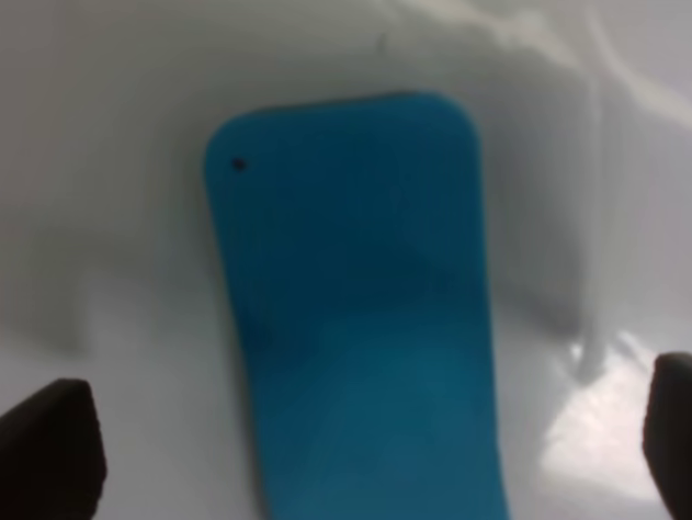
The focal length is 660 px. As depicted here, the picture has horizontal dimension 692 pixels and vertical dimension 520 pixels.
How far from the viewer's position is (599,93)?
118 millimetres

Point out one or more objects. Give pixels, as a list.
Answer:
- eraser (347,294)

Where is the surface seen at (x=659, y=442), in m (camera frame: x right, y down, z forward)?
(0.058, 0.034, 0.123)

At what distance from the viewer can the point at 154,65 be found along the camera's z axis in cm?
11.1

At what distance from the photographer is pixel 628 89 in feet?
0.39

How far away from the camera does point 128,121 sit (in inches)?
4.48

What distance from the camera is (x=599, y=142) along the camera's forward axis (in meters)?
0.12

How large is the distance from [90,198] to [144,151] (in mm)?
13

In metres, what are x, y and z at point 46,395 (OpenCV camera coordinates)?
(-0.048, 0.022, 0.109)

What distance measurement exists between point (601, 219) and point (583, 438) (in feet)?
0.15

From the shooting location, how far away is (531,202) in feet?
0.41

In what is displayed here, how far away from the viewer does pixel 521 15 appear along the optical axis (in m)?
0.11

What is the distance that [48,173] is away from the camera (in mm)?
115

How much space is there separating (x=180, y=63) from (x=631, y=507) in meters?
0.13
